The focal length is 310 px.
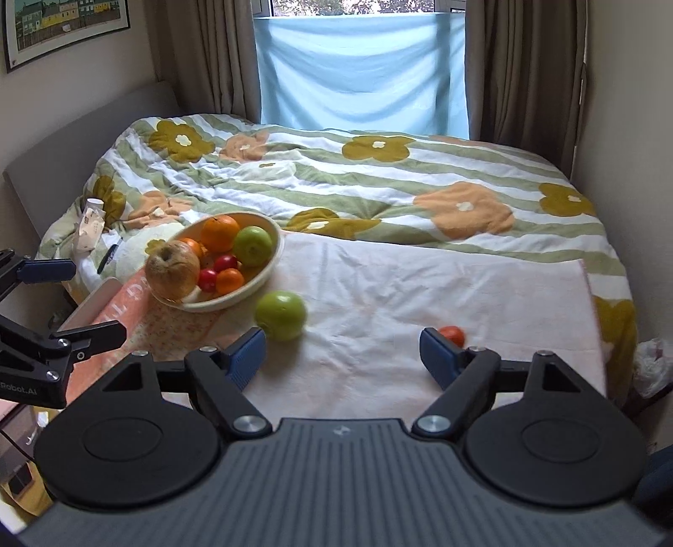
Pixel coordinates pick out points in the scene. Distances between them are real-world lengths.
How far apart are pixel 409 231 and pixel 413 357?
48.6cm

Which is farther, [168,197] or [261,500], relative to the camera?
[168,197]

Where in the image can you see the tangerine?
[452, 335]

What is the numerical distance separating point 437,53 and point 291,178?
3.230ft

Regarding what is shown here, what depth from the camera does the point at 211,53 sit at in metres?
1.30

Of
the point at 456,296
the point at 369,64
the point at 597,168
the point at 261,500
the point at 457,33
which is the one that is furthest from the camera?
the point at 369,64

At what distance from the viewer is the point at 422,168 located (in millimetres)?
1006

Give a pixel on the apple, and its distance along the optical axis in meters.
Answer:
[280,314], 0.303 meters

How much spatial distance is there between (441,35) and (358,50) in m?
0.43

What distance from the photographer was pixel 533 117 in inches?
44.34

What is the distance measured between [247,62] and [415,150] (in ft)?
3.45

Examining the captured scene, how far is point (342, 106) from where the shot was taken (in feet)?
5.03

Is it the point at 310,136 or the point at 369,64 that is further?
the point at 369,64

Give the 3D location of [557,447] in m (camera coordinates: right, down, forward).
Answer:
(0.040, 0.035, 0.039)

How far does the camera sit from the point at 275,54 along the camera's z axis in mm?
1418

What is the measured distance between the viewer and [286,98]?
1.58 meters

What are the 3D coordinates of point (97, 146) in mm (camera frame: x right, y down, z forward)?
(-1102, -510, 1039)

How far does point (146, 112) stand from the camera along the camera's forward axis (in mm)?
1293

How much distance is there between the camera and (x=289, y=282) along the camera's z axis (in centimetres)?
39.8
